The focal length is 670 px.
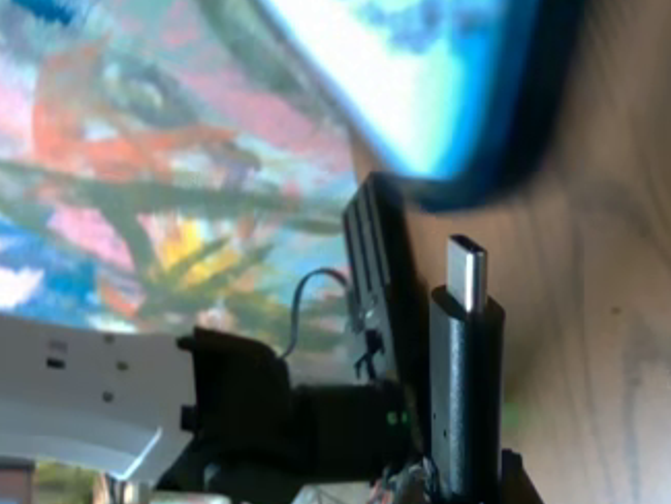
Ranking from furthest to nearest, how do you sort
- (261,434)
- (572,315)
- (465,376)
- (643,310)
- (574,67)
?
(261,434)
(574,67)
(572,315)
(643,310)
(465,376)

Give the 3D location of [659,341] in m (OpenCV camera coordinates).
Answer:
(0.140, 0.039, 0.271)

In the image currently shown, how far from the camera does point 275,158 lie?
1.06m

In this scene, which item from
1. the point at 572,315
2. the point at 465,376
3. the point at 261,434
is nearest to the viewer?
the point at 465,376

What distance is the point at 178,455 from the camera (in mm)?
354

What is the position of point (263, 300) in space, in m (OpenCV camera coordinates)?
(-0.140, 0.100, 1.404)

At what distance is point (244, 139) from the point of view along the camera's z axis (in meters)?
1.03

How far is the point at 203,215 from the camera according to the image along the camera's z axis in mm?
1165

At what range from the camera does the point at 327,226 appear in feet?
4.00

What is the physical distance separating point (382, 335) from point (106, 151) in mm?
700

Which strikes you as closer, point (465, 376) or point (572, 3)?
point (465, 376)

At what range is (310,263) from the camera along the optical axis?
1307 millimetres

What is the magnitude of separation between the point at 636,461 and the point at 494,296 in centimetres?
13.7

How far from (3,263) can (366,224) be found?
888 millimetres

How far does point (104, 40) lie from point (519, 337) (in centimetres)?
70.1

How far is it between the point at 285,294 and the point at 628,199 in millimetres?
1123

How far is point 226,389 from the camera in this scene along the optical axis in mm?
373

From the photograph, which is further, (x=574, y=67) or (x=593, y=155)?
(x=574, y=67)

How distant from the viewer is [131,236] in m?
1.19

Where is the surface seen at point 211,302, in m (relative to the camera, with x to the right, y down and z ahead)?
(-0.238, 0.102, 1.390)

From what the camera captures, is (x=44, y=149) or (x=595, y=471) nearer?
(x=595, y=471)

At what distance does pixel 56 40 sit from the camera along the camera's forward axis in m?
0.87

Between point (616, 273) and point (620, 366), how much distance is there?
4.4 cm
